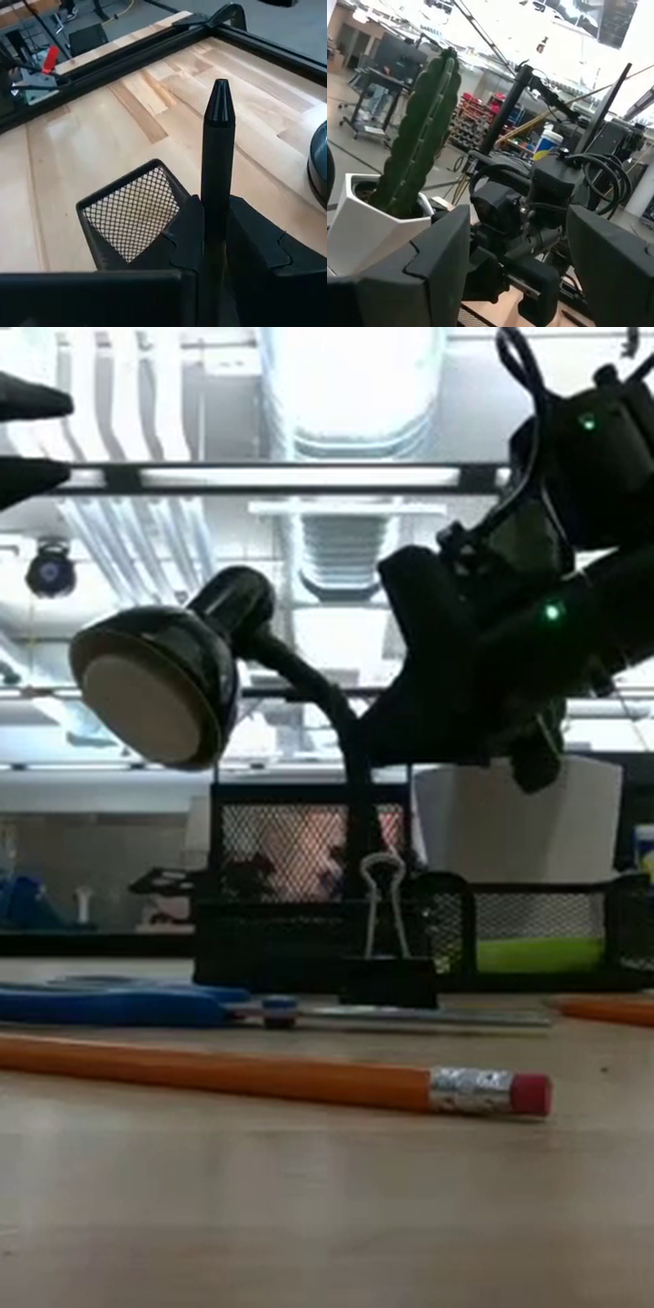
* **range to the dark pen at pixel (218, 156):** 0.094 m
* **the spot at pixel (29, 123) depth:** 0.480 m
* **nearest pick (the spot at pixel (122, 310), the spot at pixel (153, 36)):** the spot at pixel (122, 310)
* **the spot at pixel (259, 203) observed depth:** 0.249 m
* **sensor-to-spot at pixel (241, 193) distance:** 0.262 m
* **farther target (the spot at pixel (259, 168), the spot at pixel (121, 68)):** the spot at pixel (121, 68)
